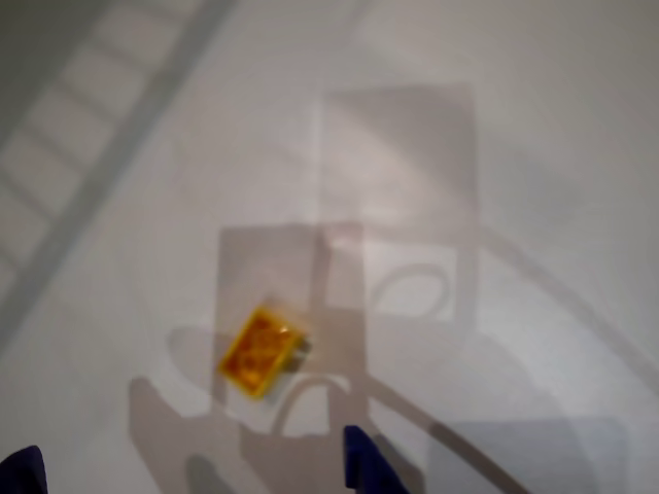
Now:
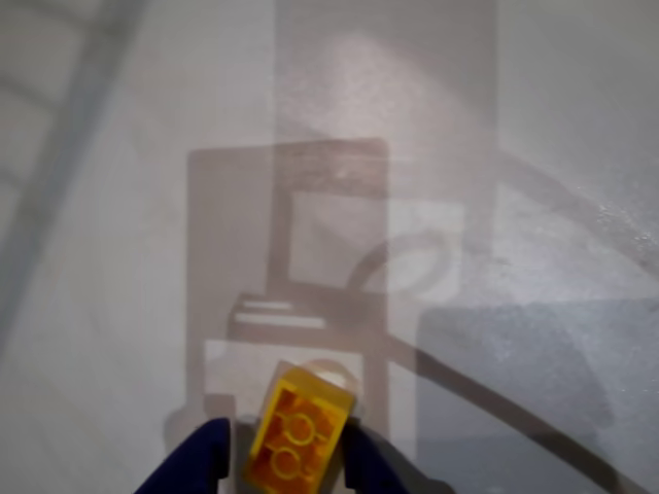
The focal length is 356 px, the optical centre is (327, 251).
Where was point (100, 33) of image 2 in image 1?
[159, 78]
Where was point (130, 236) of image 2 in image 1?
[155, 212]
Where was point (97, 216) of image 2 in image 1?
[134, 197]
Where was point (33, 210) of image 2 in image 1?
[88, 190]
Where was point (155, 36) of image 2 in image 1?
[196, 85]
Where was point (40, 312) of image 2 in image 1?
[78, 263]
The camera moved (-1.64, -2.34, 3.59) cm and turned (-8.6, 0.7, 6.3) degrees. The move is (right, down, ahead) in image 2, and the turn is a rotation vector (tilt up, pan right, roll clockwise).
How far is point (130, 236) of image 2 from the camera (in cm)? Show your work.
Match in image 1: (155, 212)
Lens distortion: small
Without the rotation = (155, 212) rotated by (8.6, -0.7, -6.3) degrees = (139, 177)
Disparity in y = 177 - 236 = -59 px
Pixels from centre = 177 - 251 = -74 px
Depth = (focal length · move down - pixels from centre · move ahead) / disparity = (356 · (-2.34) - (-74) · 3.59) / (-59) = (-833.04 - (-265.66)) / (-59) = -567.38 / (-59) = 9.6 cm
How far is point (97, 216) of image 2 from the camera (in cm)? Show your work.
Match in image 1: (134, 197)
Lens distortion: small
Without the rotation = (134, 197) rotated by (8.6, -0.7, -6.3) degrees = (114, 163)
Disparity in y = 163 - 216 = -53 px
Pixels from centre = 163 - 251 = -88 px
Depth = (focal length · move down - pixels from centre · move ahead) / disparity = (356 · (-2.34) - (-88) · 3.59) / (-53) = (-833.04 - (-315.92)) / (-53) = -517.12 / (-53) = 9.8 cm
